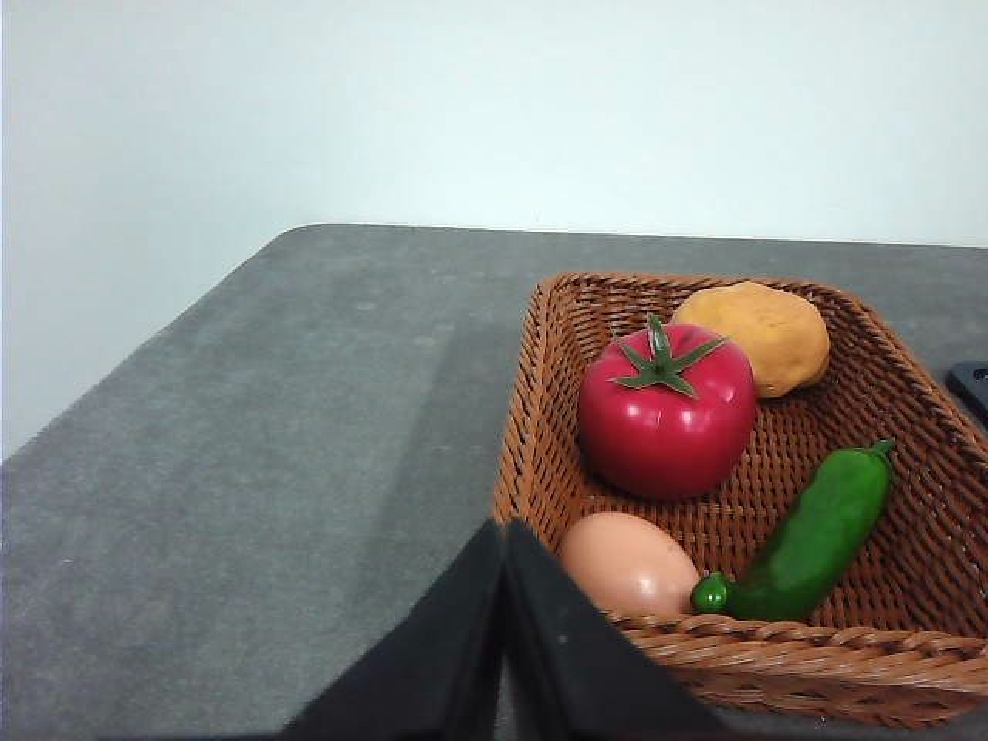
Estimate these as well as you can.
Question: What 3D move, in the hand's own frame, puts the fingertips on the egg in cm?
Answer: Right 4.1 cm, down 7.8 cm, forward 10.0 cm

Question: Give the horizontal offset in the image from the fingertips to the tomato. (in cm)
Answer: Right 6.9 cm

Question: How far apart are the fingertips and the orange-yellow fruit in cm?
Answer: About 29.2 cm

Question: Where is the green pepper left-right relative to the gripper fingers, and how far in cm?
Answer: Right 11.7 cm

